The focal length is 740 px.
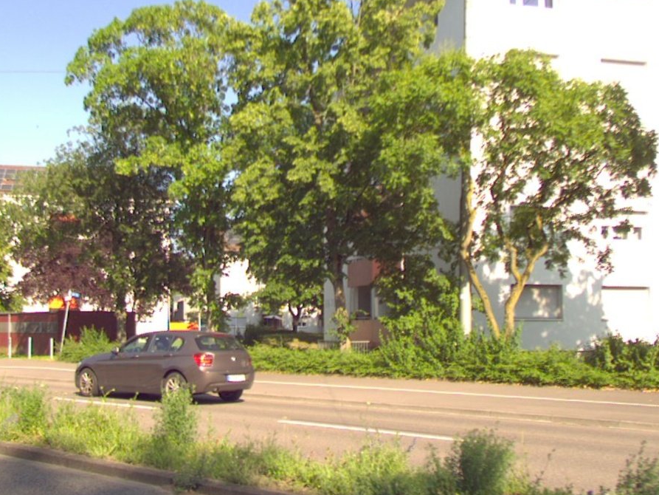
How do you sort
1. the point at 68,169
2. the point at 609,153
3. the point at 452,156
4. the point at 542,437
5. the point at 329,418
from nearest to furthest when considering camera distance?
1. the point at 542,437
2. the point at 329,418
3. the point at 452,156
4. the point at 609,153
5. the point at 68,169

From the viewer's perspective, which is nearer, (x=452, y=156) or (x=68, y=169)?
(x=452, y=156)

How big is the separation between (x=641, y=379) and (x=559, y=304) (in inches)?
433

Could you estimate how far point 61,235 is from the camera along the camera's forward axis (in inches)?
1162

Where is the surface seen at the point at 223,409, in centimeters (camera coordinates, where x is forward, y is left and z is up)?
(1296, 190, -282)

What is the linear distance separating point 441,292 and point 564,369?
463 cm

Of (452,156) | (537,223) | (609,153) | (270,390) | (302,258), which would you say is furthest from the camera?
(537,223)

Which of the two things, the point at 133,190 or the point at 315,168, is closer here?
the point at 315,168

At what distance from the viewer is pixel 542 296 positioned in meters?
27.0

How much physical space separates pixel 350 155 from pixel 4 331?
26.5 meters

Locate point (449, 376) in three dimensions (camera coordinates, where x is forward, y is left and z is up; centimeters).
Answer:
(1884, -297, -315)

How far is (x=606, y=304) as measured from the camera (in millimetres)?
27841

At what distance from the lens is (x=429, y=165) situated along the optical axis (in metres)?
18.0

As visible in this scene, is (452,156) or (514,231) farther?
(514,231)

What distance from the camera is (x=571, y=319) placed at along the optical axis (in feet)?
88.8

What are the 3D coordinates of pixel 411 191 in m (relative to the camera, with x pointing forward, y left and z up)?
(18.29, -1.91, 1.27)

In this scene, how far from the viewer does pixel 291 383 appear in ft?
44.9

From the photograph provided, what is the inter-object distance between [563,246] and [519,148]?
511cm

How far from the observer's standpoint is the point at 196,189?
2317cm

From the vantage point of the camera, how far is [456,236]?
70.6ft

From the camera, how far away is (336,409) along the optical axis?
46.6 ft

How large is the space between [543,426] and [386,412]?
300cm

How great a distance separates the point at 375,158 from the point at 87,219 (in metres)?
13.5
